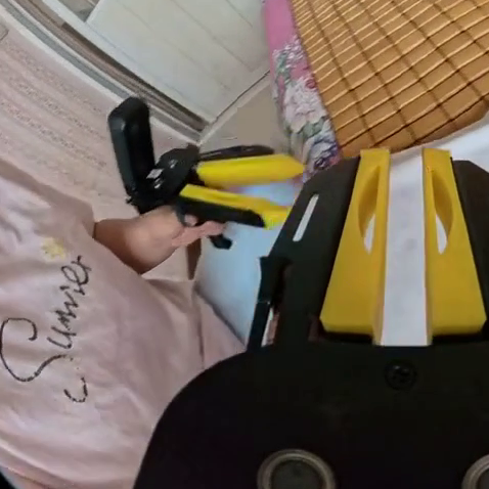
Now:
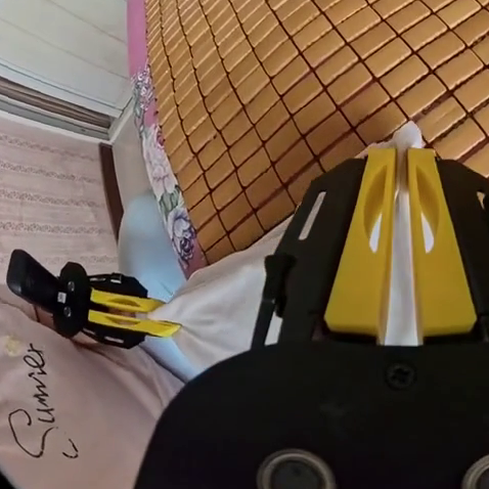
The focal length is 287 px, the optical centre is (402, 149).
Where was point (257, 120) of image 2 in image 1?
[415, 63]
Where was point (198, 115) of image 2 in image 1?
[357, 63]
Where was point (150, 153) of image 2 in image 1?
[296, 96]
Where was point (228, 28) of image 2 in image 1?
[384, 10]
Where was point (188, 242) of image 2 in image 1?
[326, 160]
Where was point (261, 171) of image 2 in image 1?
[418, 95]
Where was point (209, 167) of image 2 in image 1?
[364, 98]
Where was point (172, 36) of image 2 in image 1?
[325, 18]
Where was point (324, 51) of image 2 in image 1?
[472, 21]
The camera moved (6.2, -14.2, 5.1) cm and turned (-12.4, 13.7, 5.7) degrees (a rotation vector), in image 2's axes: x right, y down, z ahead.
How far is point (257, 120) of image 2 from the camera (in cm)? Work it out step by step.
Same point in image 1: (415, 63)
Lens distortion: too large to triangulate
Depth ≈ 24.9 cm
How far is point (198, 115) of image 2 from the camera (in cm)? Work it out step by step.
Same point in image 1: (357, 63)
Lens distortion: too large to triangulate
Depth ≈ 26.6 cm
